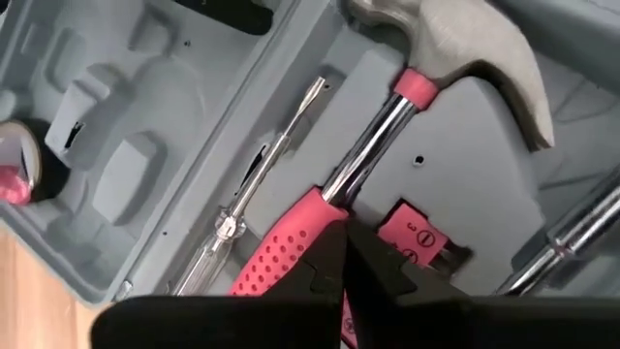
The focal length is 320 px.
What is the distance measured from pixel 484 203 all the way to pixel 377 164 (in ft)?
0.109

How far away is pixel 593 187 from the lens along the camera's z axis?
0.288 feet

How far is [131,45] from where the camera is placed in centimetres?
17.1

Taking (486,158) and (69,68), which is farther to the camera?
(69,68)

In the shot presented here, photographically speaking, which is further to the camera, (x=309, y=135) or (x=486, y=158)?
(x=309, y=135)

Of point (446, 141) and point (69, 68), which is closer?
point (446, 141)

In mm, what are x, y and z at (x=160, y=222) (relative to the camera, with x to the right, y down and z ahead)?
(-62, 19, 128)

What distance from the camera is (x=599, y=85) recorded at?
0.088 metres

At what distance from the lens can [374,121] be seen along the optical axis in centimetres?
10.2

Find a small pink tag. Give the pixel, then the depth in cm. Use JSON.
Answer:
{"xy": [417, 241], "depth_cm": 9.6}

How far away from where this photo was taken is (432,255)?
0.310 ft

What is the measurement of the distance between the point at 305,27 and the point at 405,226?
2.98 inches

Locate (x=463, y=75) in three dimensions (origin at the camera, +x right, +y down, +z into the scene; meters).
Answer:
(0.046, -0.030, 0.093)

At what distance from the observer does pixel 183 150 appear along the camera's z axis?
0.157 meters

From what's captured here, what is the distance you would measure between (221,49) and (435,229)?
0.122 meters

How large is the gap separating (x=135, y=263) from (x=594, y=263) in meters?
0.161

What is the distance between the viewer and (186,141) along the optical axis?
156mm

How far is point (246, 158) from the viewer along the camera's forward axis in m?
0.122
